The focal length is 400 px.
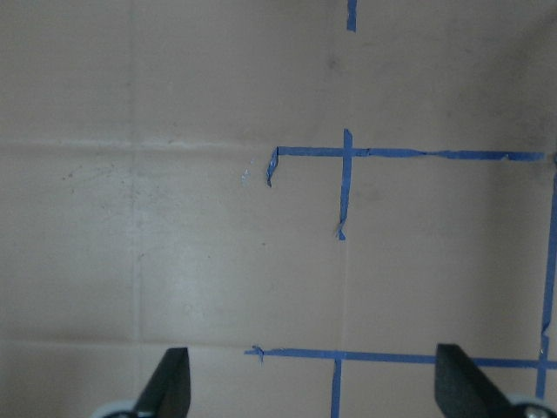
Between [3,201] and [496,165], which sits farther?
[3,201]

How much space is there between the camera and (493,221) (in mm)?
467

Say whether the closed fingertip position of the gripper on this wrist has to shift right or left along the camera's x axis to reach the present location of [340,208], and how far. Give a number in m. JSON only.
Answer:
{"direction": "right", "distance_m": 0.059}

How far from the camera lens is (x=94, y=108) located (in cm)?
47.9

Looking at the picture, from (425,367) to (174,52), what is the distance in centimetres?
47.5

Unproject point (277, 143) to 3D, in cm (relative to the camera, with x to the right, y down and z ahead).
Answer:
(-0.4, -7.7, 47.2)

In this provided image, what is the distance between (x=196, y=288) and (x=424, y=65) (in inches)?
14.63

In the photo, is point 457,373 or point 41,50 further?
point 41,50

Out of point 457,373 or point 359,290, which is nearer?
point 457,373

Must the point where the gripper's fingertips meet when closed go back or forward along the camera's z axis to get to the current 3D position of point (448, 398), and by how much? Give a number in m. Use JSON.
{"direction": "back", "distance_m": 0.026}

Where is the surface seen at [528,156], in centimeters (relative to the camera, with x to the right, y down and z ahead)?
(28.2, -6.0, 45.9)

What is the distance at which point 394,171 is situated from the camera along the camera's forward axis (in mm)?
468

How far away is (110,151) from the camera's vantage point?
0.483 meters

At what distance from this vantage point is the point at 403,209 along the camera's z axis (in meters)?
0.472

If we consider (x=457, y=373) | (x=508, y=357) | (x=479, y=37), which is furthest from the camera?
(x=508, y=357)

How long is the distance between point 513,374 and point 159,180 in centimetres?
48.3

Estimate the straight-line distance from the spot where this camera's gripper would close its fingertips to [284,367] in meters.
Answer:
0.363

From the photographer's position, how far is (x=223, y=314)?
0.494 meters

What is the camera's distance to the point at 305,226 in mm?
479

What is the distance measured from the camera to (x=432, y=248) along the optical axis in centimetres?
47.4

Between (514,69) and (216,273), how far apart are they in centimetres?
41.4

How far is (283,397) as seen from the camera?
49.9cm

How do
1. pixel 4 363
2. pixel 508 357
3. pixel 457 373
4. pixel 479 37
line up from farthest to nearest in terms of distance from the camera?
pixel 4 363, pixel 508 357, pixel 479 37, pixel 457 373

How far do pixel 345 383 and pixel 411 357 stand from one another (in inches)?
3.38

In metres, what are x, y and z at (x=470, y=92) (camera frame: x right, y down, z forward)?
(0.214, -0.131, 0.456)

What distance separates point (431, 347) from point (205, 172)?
13.40 inches

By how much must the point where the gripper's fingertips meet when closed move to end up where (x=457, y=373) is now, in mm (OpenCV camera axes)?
(44, -6, -32)
